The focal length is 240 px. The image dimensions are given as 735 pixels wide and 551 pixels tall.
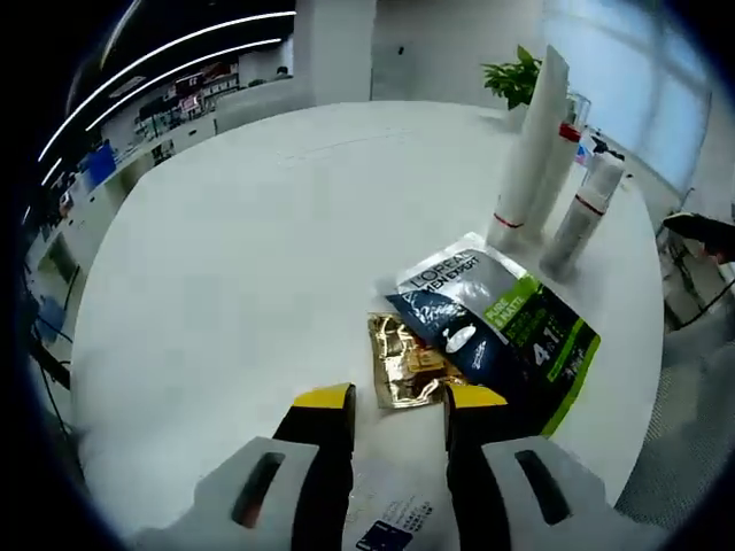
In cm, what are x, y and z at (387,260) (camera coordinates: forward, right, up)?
(19.5, -0.3, 1.8)

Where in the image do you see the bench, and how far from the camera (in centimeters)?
(230,253), 19.1 centimeters

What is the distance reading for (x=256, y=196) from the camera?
257mm

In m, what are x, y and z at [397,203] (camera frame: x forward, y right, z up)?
(0.252, 0.007, 0.084)

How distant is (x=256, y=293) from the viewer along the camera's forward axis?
6.47 inches

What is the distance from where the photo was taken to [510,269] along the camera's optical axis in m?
0.192

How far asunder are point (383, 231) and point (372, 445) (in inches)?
6.83

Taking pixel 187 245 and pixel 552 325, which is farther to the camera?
pixel 187 245

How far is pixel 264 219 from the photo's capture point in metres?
0.225

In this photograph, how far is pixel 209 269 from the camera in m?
0.176

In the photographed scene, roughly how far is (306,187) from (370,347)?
0.722 feet

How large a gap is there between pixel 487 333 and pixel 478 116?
102.7 cm

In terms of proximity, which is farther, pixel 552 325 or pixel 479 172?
pixel 479 172

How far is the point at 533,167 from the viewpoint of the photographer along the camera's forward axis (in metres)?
0.144

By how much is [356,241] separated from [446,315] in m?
0.101

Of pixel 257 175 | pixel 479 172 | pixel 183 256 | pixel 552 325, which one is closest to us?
pixel 552 325

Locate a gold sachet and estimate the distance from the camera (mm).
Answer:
(404,362), 139 mm

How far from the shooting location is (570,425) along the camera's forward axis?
0.352 ft

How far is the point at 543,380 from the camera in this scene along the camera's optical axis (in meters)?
0.127
